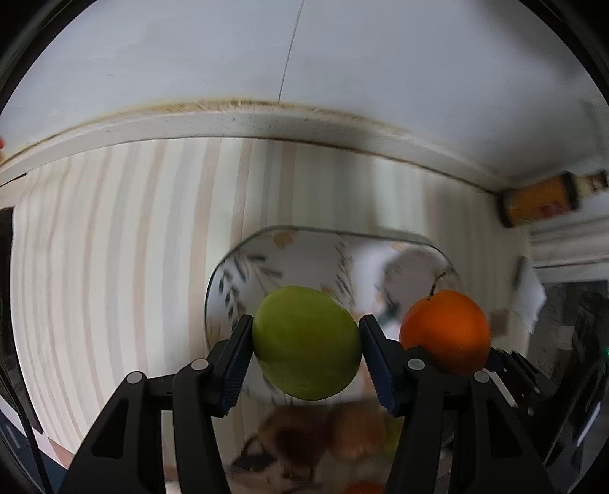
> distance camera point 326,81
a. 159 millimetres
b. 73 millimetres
a. 159 millimetres
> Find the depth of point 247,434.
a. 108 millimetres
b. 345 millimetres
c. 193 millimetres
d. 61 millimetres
c. 193 millimetres
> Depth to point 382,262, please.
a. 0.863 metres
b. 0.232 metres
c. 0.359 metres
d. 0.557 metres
b. 0.232 metres
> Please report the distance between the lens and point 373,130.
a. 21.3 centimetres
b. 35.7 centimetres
a. 21.3 centimetres
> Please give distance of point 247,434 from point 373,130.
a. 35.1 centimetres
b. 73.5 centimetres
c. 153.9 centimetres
a. 35.1 centimetres
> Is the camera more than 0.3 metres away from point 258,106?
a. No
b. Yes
a. No
